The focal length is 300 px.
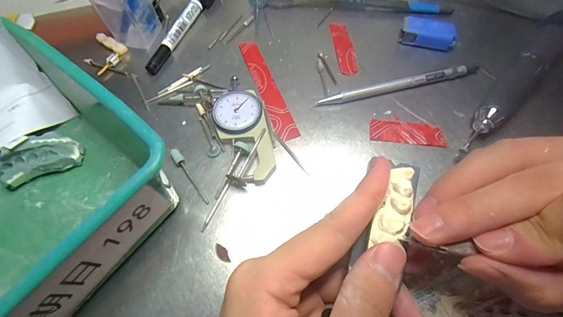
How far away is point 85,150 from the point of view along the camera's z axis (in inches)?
8.59

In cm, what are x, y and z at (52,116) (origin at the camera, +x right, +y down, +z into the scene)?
(-17.5, -3.2, 22.6)

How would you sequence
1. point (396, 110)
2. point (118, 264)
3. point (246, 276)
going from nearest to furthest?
point (246, 276) < point (118, 264) < point (396, 110)

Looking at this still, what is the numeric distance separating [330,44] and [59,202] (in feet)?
0.814

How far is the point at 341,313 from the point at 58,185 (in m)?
0.205

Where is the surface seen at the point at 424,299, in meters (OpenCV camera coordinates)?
(0.081, 0.080, 0.167)

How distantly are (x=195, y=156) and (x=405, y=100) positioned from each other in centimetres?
17.1

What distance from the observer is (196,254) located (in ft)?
0.610

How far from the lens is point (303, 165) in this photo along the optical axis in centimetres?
21.4

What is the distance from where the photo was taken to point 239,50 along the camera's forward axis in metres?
0.270

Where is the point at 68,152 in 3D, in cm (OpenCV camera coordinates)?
(-14.9, -0.4, 20.8)

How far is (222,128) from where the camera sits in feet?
0.717

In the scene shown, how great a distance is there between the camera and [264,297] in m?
0.113

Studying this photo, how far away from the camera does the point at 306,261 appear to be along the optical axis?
12.1cm

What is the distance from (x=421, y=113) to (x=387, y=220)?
0.134 metres

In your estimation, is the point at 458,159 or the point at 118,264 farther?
the point at 458,159

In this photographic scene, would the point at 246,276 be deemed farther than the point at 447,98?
No

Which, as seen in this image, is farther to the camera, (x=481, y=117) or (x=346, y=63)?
(x=346, y=63)

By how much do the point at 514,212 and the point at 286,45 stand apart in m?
0.220

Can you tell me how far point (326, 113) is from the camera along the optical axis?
0.235 m

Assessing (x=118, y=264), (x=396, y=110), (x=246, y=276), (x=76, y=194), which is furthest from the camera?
(x=396, y=110)

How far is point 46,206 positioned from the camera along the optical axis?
0.649ft

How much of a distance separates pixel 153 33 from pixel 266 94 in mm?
128
